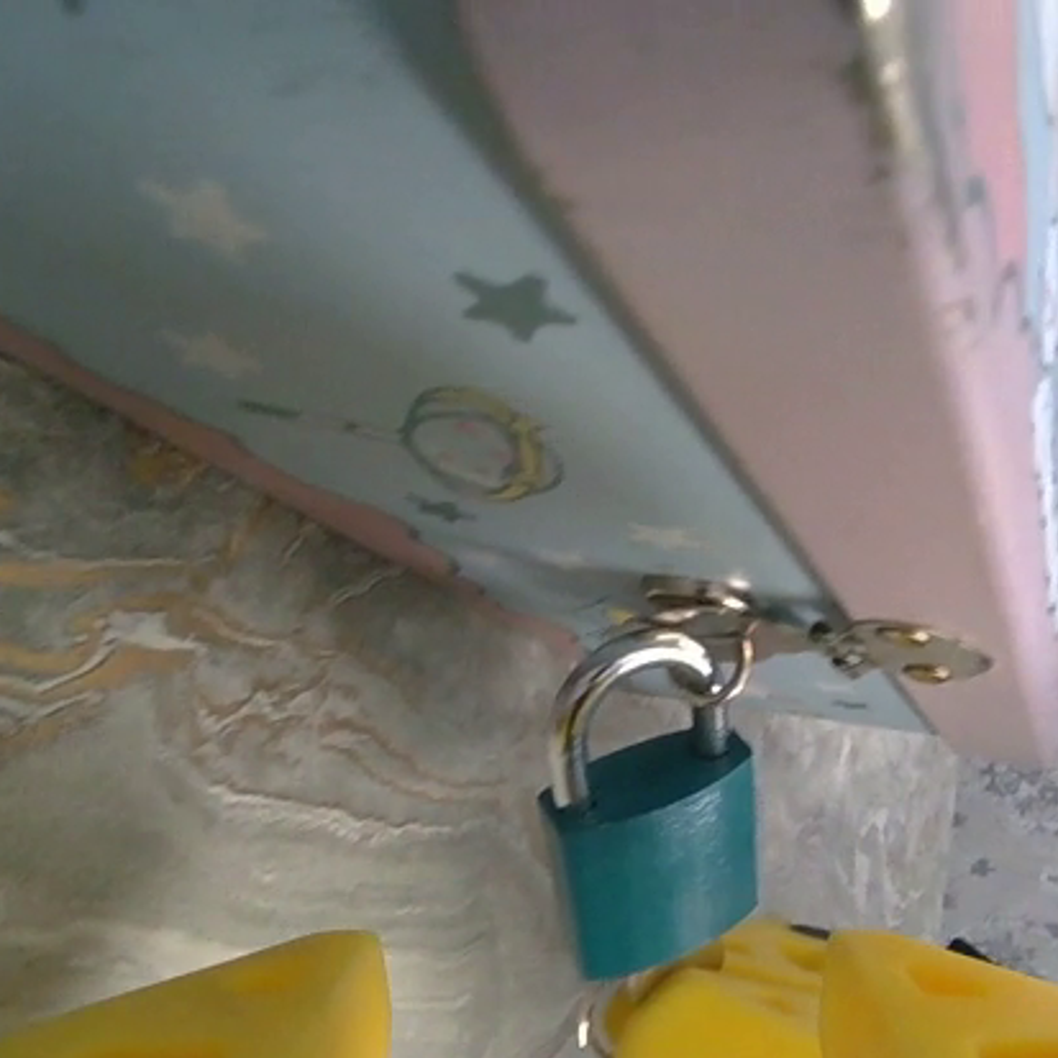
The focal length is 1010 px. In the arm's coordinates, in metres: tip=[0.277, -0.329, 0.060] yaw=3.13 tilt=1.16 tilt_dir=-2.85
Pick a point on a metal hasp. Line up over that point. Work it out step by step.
Metal hasp: at (782, 626)
Where the gripper would land: (228, 888)
Offset right in the image ≈ 0.034 m
Offset up in the image ≈ 0.027 m
Image right, in the arm's axes = (cos(yaw), sin(yaw)) = (cos(3.13), sin(3.13)) = (-1.000, 0.012)
Image up, in the arm's axes = (-sin(yaw), cos(yaw)) = (-0.012, -1.000)
Move = offset right × image right + offset up × image up = 0.034 × (-1.000, 0.012) + 0.027 × (-0.012, -1.000) = (-0.034, -0.027) m
Target = tip + move = (0.277, -0.329) + (-0.034, -0.027) = (0.243, -0.356) m
Distance to move = √((-0.034)² + (-0.027)²) = 0.043 m
Lined up before moving (within 0.02 m)? 0.043 ≥ 0.02, so no
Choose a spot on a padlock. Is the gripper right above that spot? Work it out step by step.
Padlock: at (654, 851)
Where the gripper would land: (228, 888)
Offset right in the image ≈ 0.013 m
Offset up in the image ≈ 0.007 m
Image right, in the arm's axes = (cos(yaw), sin(yaw)) = (cos(3.13), sin(3.13)) = (-1.000, 0.012)
Image up, in the arm's axes = (-sin(yaw), cos(yaw)) = (-0.012, -1.000)
Move = offset right × image right + offset up × image up = 0.013 × (-1.000, 0.012) + 0.007 × (-0.012, -1.000) = (-0.013, -0.007) m
Target = tip + move = (0.277, -0.329) + (-0.013, -0.007) = (0.264, -0.336) m
Distance to move = √((-0.013)² + (-0.007)²) = 0.015 m
Lined up (within 0.02 m)? 0.015 < 0.02, so yes
